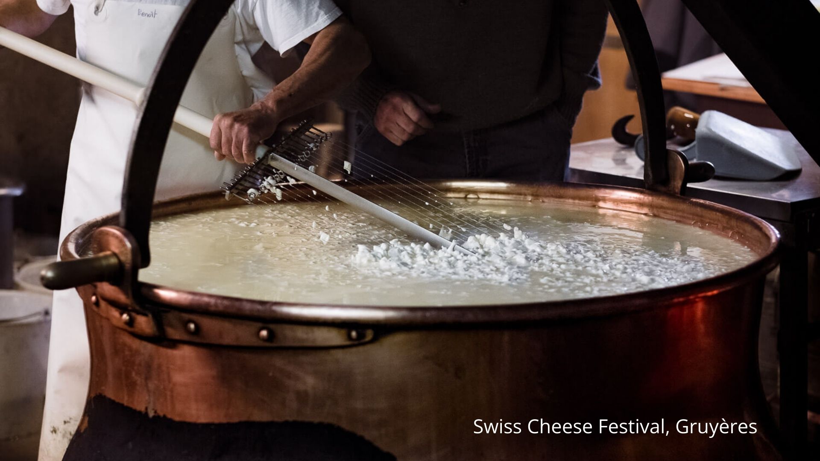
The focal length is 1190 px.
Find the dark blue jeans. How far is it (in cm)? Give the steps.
Pixel: (478, 150)
Edges: (355, 161), (568, 147)
Span in pixels = √((568 − 355)² + (161 − 147)²) = 213 px
Real span ≈ 43.0 cm
Distance = focal length × real span ÷ span in pixels = 1190 × 43.0 ÷ 213 = 240.2 cm
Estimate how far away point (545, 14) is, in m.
2.29
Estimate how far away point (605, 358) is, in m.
1.41
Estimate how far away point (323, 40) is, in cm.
205.5
